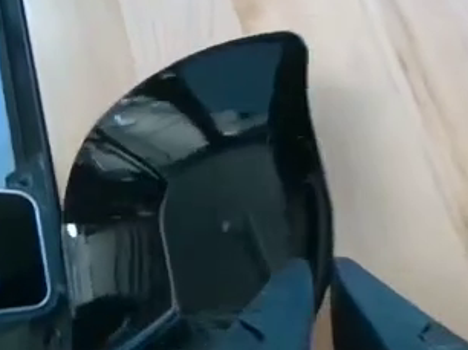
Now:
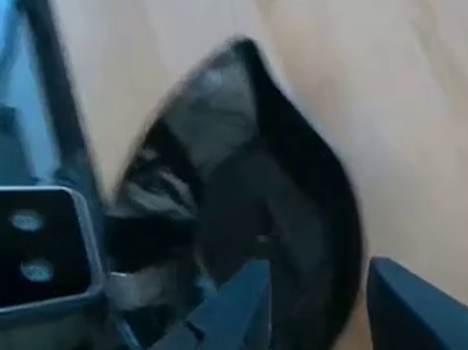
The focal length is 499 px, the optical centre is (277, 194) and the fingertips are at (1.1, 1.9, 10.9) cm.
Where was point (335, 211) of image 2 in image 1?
[313, 216]
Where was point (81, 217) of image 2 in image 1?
[35, 224]
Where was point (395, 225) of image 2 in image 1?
[363, 233]
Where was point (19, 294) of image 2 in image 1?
out of view
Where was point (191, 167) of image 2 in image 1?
[151, 164]
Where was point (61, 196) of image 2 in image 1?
[15, 201]
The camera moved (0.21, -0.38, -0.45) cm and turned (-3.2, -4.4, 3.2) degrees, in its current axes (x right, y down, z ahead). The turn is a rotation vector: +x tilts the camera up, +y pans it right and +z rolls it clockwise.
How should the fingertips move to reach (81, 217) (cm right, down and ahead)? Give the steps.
Match in image 1: (35, 224)
Lens distortion: small
Without the rotation = (35, 224) rotated by (3.2, 4.4, -3.2) degrees = (82, 207)
Shift in y = 207 - 217 = -10 px
Pixels from centre = 207 - 194 = 13 px
Depth = (focal length * move down - pixels from centre * move ahead) / shift = (499 * (-0.38) - 13 * (-0.45)) / (-10) = (-189.62 - (-5.85)) / (-10) = -183.77 / (-10) = 18.4 cm
Right of the camera = (x - centre x) * depth / focal length = (81 - 277) * 18.4 / 499 = -7.2 cm
Down from the camera = (y - centre y) * depth / focal length = (217 - 194) * 18.4 / 499 = 0.8 cm
From the fingertips = (right, down, depth) - fingertips = (-7.2, 0.8, 18.4) - (1.1, 1.9, 10.9) = (-8.3, -1.1, 7.5) cm
Between the fingers? no
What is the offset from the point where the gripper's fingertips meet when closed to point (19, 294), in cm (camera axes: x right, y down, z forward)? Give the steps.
Match in image 1: out of view, so can't triangulate
Estimated depth: about 16.0 cm
Right of the camera = (x - centre x) * depth / focal length = (19 - 277) * 16.0 / 499 = -8.3 cm
Down from the camera = (y - centre y) * depth / focal length = (294 - 194) * 16.0 / 499 = 3.2 cm
From the fingertips = (right, down, depth) - fingertips = (-8.3, 3.2, 16.0) - (1.1, 1.9, 10.9) = (-9.4, 1.3, 5.1) cm
Between the fingers? no
